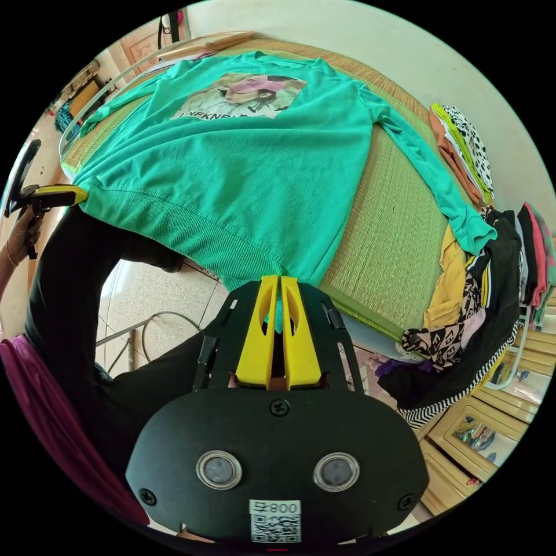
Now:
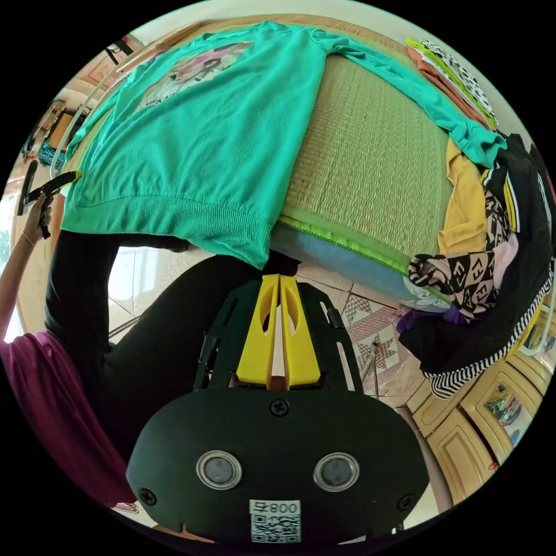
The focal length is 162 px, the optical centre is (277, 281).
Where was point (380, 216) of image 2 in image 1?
[391, 300]
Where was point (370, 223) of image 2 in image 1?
[383, 306]
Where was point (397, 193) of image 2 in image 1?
[404, 281]
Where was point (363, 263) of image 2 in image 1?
[371, 333]
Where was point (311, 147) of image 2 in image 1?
[354, 237]
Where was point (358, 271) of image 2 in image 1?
[364, 337]
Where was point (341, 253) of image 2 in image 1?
[359, 327]
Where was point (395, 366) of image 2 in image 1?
hidden
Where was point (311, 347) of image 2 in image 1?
on the gripper
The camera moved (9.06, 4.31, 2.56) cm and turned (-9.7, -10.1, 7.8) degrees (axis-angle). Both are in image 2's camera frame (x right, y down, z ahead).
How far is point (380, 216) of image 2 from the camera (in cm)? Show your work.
Match in image 1: (391, 300)
Lens distortion: too large to triangulate
Estimated depth ≈ 15.2 cm
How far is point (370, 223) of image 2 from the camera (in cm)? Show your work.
Match in image 1: (383, 306)
Lens distortion: too large to triangulate
Estimated depth ≈ 15.5 cm
